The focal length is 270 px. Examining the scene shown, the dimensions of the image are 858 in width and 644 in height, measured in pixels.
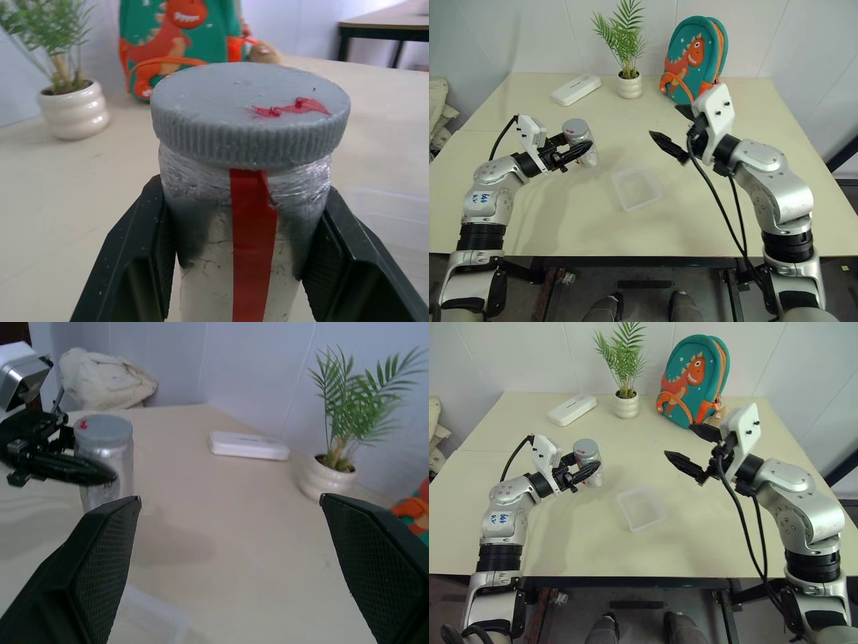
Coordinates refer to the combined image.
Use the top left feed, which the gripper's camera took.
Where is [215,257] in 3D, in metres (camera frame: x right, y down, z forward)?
(0.000, 0.024, 0.067)

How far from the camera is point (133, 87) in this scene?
0.54 m

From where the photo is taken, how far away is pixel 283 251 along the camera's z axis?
0.07 m

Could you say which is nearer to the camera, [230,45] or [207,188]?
[207,188]

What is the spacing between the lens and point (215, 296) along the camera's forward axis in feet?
0.25

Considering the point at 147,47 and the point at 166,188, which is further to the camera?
the point at 147,47

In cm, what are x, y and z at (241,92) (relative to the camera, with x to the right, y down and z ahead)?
(0.7, -1.7, 6.6)

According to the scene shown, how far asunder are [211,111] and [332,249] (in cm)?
4.3

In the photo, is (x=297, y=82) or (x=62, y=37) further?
(x=62, y=37)

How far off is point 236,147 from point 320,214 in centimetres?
3.2

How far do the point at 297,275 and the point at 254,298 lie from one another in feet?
0.05

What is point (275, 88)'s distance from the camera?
68 millimetres

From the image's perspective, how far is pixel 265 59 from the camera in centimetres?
49.7

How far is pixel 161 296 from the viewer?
66 mm

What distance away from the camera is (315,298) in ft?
0.24

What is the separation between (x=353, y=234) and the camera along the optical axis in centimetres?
6.2

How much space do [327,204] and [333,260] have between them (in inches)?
0.59

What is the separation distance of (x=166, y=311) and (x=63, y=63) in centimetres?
47.2

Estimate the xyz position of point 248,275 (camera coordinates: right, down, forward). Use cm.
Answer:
(0.9, 2.9, 6.8)

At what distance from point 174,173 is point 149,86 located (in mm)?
497

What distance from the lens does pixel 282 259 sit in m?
0.07
